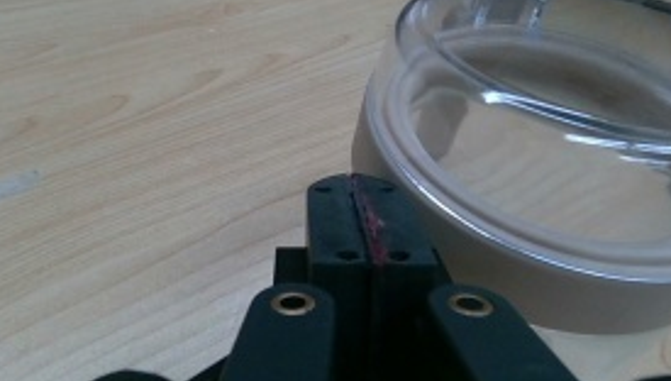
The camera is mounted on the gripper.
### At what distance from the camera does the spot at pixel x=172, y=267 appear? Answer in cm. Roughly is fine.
I'd say 19 centimetres.

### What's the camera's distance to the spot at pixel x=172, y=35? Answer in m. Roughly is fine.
The spot at pixel x=172, y=35 sits about 0.29 metres away.

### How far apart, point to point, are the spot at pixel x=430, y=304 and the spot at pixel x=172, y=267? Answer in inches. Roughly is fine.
My estimate is 5 inches.

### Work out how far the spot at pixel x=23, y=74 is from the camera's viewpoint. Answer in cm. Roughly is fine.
About 25 centimetres from the camera.

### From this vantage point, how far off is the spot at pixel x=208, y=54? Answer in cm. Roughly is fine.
Estimated at 28 centimetres.

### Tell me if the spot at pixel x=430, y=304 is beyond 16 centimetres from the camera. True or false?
False.

